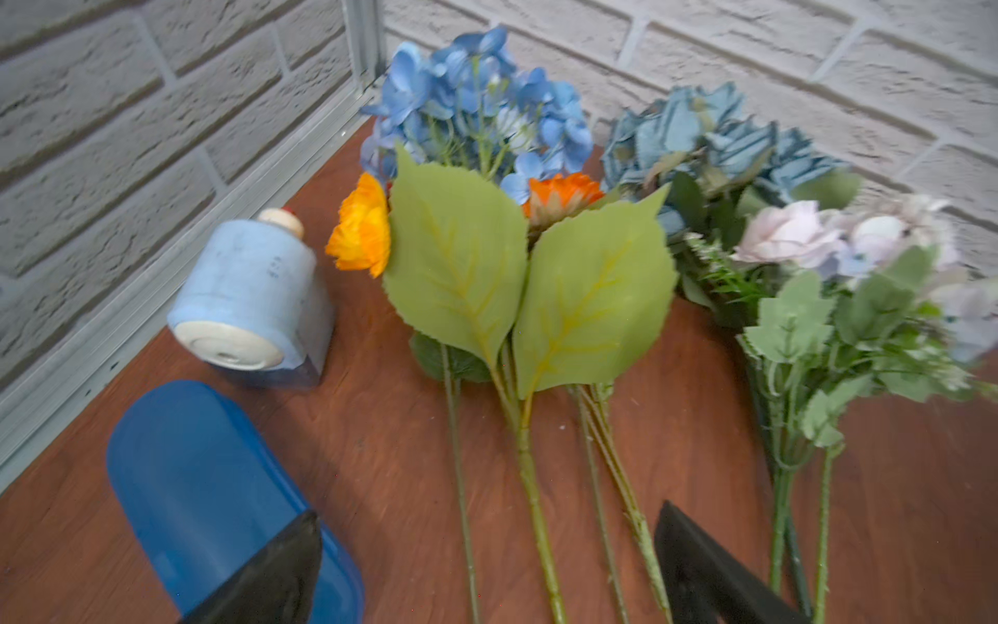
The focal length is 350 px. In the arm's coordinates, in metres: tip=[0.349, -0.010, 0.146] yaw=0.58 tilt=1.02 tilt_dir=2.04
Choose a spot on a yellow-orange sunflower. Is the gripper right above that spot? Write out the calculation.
Yellow-orange sunflower: at (358, 245)
Spot straight below the gripper: (446, 542)
Gap right in the image ~ -0.065 m
Gap up in the image ~ 0.140 m
Image right, in the arm's axes = (cos(yaw), sin(yaw)) = (cos(0.58), sin(0.58)) = (0.836, 0.548)
Image up, in the arm's axes = (-sin(yaw), cos(yaw)) = (-0.548, 0.836)
Move = gap right * image right + gap up * image up = -0.065 * (0.836, 0.548) + 0.140 * (-0.548, 0.836) = (-0.131, 0.081) m
New position = tip + move = (0.349, -0.010) + (-0.131, 0.081) = (0.218, 0.071) m
Length of the move = sqrt((-0.131)**2 + 0.081**2) = 0.154 m
Lined up (within 0.02 m)? 0.154 >= 0.02, so no
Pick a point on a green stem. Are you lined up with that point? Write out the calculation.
Green stem: at (452, 384)
Spot straight below the gripper: (446, 542)
Gap right in the image ~ -0.002 m
Gap up in the image ~ 0.091 m
Image right, in the arm's axes = (cos(yaw), sin(yaw)) = (cos(0.58), sin(0.58)) = (0.836, 0.548)
Image up, in the arm's axes = (-sin(yaw), cos(yaw)) = (-0.548, 0.836)
Move = gap right * image right + gap up * image up = -0.002 * (0.836, 0.548) + 0.091 * (-0.548, 0.836) = (-0.052, 0.075) m
New position = tip + move = (0.349, -0.010) + (-0.052, 0.075) = (0.297, 0.065) m
Length of the move = sqrt((-0.052)**2 + 0.075**2) = 0.091 m
Lined up (within 0.02 m)? 0.091 >= 0.02, so no
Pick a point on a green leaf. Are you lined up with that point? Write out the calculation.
Green leaf: at (601, 282)
Spot straight below the gripper: (446, 542)
Gap right in the image ~ 0.079 m
Gap up in the image ~ 0.125 m
Image right, in the arm's axes = (cos(yaw), sin(yaw)) = (cos(0.58), sin(0.58)) = (0.836, 0.548)
Image up, in the arm's axes = (-sin(yaw), cos(yaw)) = (-0.548, 0.836)
Move = gap right * image right + gap up * image up = 0.079 * (0.836, 0.548) + 0.125 * (-0.548, 0.836) = (-0.002, 0.148) m
New position = tip + move = (0.349, -0.010) + (-0.002, 0.148) = (0.347, 0.138) m
Length of the move = sqrt((-0.002)**2 + 0.148**2) = 0.148 m
Lined up (within 0.02 m)? 0.148 >= 0.02, so no
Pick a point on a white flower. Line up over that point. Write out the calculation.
White flower: at (788, 235)
Spot straight below the gripper: (446, 542)
Gap right in the image ~ 0.202 m
Gap up in the image ~ 0.156 m
Image right, in the arm's axes = (cos(yaw), sin(yaw)) = (cos(0.58), sin(0.58)) = (0.836, 0.548)
Image up, in the arm's axes = (-sin(yaw), cos(yaw)) = (-0.548, 0.836)
Move = gap right * image right + gap up * image up = 0.202 * (0.836, 0.548) + 0.156 * (-0.548, 0.836) = (0.083, 0.241) m
New position = tip + move = (0.349, -0.010) + (0.083, 0.241) = (0.432, 0.231) m
Length of the move = sqrt(0.083**2 + 0.241**2) = 0.255 m
Lined up already (within 0.02 m)? 0.255 >= 0.02, so no
